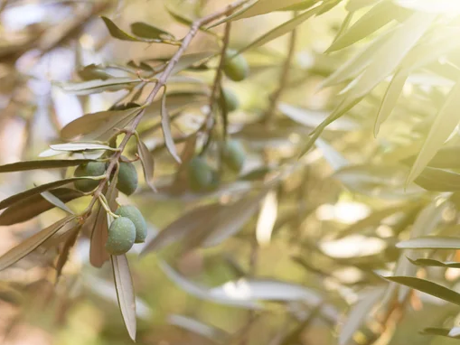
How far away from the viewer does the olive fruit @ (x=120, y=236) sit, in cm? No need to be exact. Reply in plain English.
Seen from the camera, the olive fruit @ (x=120, y=236) lies at a depth of 38 cm.

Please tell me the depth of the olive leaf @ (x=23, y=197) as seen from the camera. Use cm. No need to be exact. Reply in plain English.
Along the camera's viewing axis, the olive leaf @ (x=23, y=197) is 38 cm out.

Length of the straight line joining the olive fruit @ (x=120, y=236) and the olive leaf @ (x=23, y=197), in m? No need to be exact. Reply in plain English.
Measured point to point, the olive fruit @ (x=120, y=236) and the olive leaf @ (x=23, y=197) are 0.05 m apart.

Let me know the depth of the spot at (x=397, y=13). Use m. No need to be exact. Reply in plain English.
Along the camera's viewing axis, the spot at (x=397, y=13) is 0.38 m out.

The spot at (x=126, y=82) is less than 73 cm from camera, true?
yes

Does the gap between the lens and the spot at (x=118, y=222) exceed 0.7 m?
no

